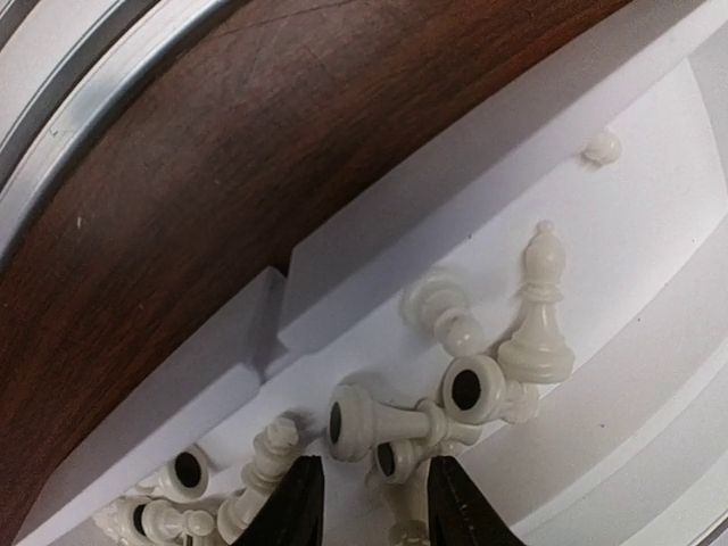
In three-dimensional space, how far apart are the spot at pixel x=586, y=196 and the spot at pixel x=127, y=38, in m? I'd say 0.116 m.
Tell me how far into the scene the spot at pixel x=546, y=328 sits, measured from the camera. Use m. I'd estimate 0.088 m.
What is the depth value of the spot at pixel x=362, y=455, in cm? Maybe 8.5 cm.
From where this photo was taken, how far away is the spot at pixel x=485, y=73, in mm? It's about 77 mm away.
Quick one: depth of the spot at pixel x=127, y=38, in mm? The spot at pixel x=127, y=38 sits about 63 mm away.
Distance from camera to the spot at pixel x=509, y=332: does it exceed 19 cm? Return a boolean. false
